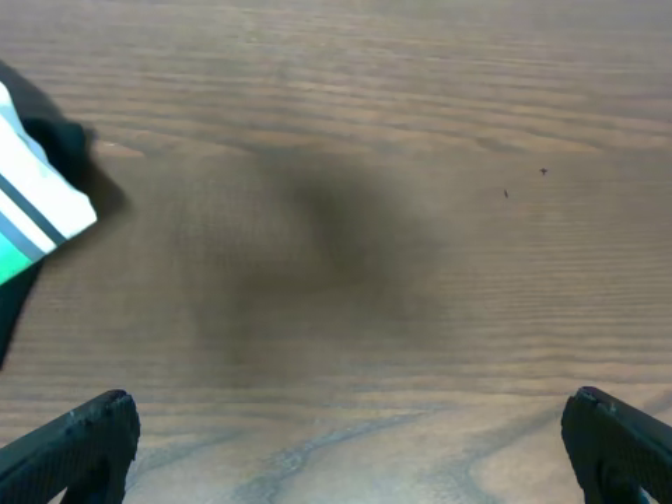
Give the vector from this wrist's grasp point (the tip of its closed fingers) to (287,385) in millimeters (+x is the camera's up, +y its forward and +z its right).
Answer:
(-45, 175, -31)

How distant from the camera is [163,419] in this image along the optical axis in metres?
0.26

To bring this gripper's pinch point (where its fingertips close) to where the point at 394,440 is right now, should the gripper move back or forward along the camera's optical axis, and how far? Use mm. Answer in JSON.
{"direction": "forward", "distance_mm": 169}

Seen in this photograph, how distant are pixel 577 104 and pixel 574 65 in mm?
41

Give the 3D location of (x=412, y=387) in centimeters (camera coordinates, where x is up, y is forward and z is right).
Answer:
(-8.2, 27.5, 4.7)

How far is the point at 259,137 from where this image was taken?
12.90 inches

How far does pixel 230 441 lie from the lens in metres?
0.26

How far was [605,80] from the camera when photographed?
1.234 feet

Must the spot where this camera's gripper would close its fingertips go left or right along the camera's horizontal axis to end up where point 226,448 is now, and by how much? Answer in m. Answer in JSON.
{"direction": "left", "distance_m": 0.064}

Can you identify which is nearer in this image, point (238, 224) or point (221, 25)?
point (238, 224)

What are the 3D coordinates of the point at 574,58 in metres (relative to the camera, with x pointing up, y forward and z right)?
(0.167, 0.382, 0.206)

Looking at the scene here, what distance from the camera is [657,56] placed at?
0.39 m

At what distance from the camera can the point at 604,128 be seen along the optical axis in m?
0.36

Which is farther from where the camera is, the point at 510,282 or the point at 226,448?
the point at 510,282

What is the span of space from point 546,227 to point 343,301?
0.16m

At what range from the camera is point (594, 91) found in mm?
371

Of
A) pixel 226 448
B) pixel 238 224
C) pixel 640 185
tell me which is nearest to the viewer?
pixel 226 448

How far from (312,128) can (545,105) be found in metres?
0.19

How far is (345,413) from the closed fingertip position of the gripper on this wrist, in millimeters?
183

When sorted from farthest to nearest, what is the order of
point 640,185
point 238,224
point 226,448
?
point 640,185, point 238,224, point 226,448

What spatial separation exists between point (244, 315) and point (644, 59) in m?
0.41

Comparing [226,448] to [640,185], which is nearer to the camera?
[226,448]

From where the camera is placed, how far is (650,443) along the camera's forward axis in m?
0.07

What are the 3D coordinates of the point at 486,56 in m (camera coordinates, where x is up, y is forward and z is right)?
(0.163, 0.373, 0.125)

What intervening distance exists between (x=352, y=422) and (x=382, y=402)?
0.02m

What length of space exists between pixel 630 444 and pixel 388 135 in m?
0.29

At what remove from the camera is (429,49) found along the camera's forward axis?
14.57 inches
